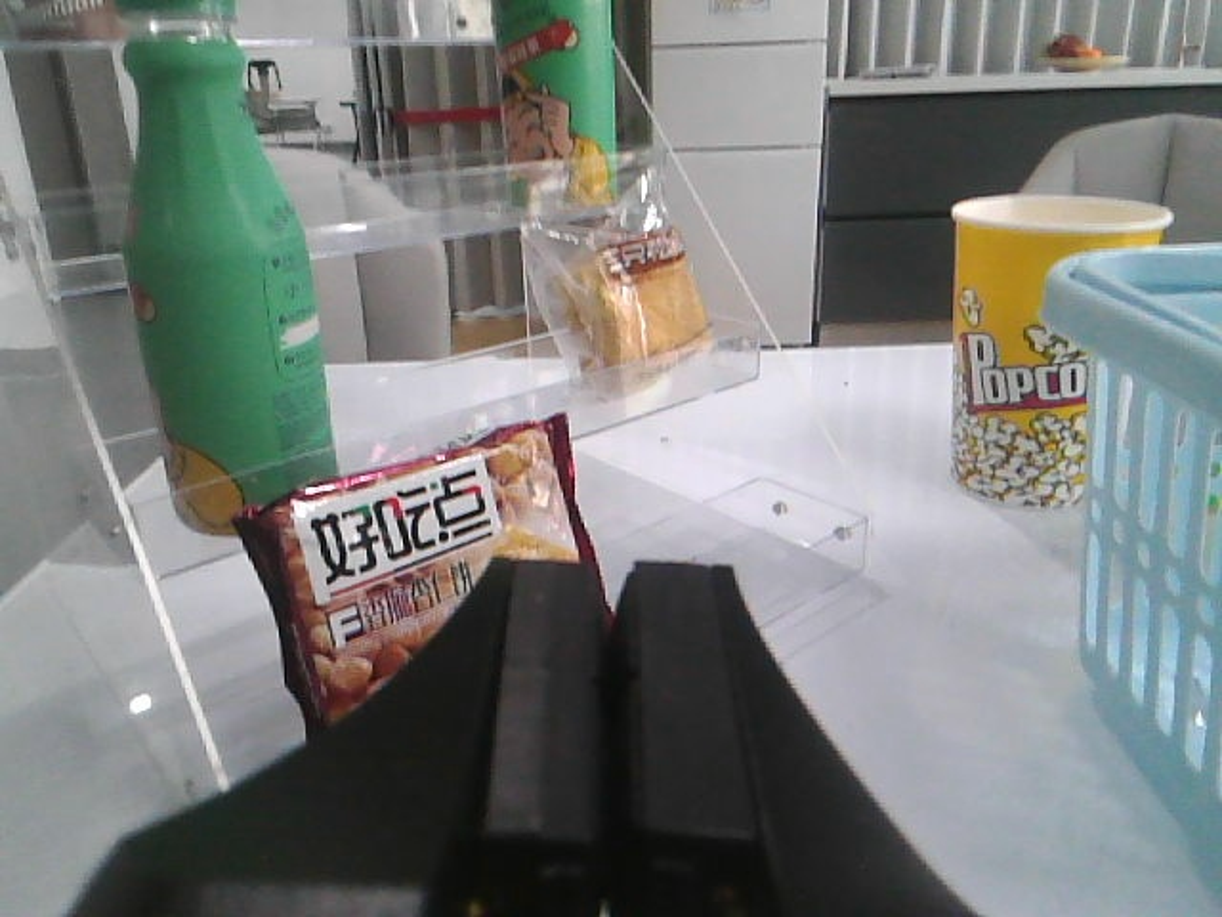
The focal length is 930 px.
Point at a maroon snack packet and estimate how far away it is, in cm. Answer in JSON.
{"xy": [367, 558], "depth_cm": 34.4}
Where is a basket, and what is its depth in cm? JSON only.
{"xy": [1142, 306], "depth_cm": 32.1}
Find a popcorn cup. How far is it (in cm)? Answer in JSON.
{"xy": [1020, 377], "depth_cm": 56.3}
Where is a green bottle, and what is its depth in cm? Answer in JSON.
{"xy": [214, 249], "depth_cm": 33.3}
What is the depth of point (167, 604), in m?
0.515
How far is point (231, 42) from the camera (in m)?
0.330
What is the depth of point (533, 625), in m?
0.099
